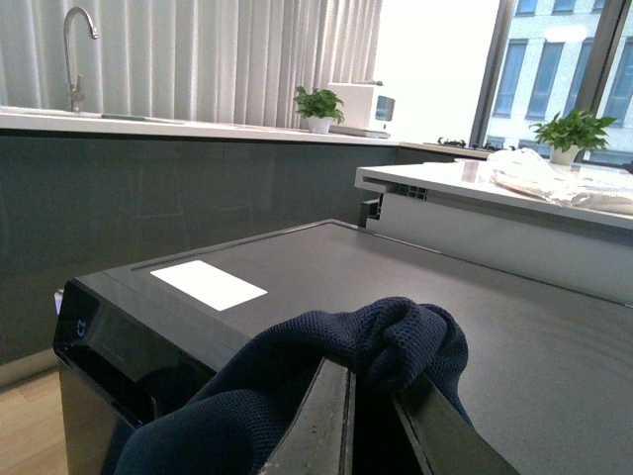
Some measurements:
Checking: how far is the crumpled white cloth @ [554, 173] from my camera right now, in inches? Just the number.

30.6

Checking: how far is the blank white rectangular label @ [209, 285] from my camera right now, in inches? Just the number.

18.5

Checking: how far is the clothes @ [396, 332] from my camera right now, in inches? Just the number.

3.1

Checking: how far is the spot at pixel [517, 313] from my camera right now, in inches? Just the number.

20.3

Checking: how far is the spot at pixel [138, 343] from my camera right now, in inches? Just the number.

14.7

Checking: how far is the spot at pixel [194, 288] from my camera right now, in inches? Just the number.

18.0

